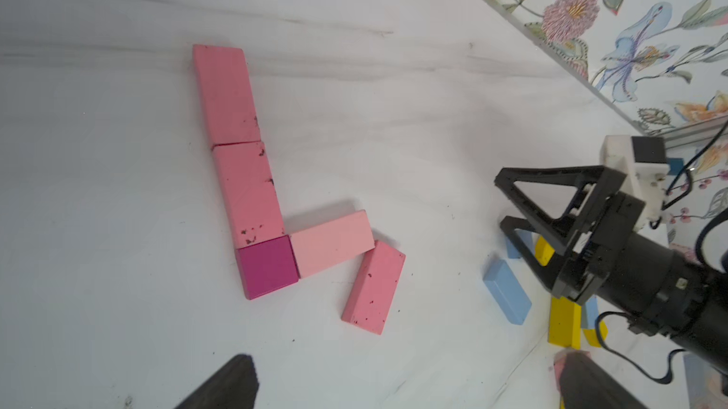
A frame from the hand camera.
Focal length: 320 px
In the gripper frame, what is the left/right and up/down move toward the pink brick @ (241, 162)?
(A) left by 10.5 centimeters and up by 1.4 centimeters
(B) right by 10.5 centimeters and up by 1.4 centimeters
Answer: A
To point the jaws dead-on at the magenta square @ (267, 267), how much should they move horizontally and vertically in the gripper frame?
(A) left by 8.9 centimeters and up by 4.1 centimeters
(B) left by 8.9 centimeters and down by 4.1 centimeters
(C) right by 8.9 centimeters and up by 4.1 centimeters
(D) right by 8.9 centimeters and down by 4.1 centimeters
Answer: B
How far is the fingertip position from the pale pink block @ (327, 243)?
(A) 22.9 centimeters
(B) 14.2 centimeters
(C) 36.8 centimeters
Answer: B
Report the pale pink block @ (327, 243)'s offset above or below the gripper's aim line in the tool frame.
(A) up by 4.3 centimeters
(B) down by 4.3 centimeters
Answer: B
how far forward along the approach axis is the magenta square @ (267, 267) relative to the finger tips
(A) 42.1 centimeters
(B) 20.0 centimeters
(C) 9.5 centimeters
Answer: C
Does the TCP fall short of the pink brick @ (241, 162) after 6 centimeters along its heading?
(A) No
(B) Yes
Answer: B
